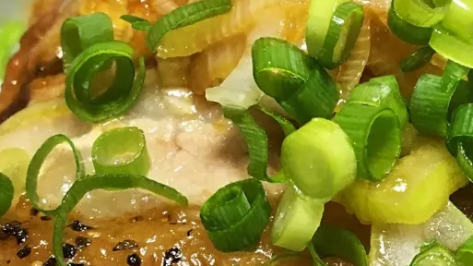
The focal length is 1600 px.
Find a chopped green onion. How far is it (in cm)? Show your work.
Location: (100, 186)
Edge pixels: (52, 242), (147, 177)
Span in pixels = √((147 − 52)² + (242 − 177)²) = 115 px
Physical span ≈ 1.4 cm
Distance from the camera = focal length × physical span / span in pixels = 1600 × 1.4 / 115 = 19.5 cm
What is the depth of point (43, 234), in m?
0.197
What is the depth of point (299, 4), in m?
0.204
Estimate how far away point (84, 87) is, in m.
0.207
